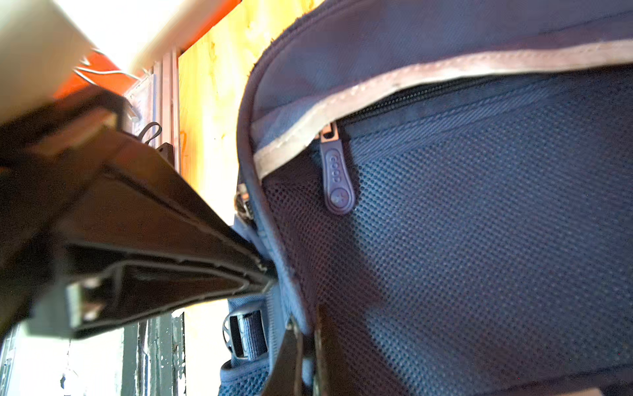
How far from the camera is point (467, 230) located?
9.3 centimetres

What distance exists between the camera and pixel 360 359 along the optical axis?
67 millimetres

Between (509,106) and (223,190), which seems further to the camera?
(223,190)

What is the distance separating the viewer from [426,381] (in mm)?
88

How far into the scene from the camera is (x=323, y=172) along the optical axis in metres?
0.098

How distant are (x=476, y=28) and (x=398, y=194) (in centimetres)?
6.6

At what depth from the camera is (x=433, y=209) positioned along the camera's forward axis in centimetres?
9.5

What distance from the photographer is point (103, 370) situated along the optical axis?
30.7cm

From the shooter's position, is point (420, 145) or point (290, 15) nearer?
point (420, 145)

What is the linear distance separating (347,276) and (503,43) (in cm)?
10.6

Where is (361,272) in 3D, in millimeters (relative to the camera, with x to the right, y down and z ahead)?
(23, 34, 98)

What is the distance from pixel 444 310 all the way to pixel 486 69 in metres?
0.089

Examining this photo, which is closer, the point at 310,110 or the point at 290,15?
the point at 310,110

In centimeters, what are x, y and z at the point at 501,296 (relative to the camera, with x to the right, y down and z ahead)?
(7.7, 4.0, 8.9)

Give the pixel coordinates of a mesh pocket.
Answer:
[480, 256]

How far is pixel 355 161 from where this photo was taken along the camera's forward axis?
10.1 cm

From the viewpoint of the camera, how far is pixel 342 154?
97 millimetres
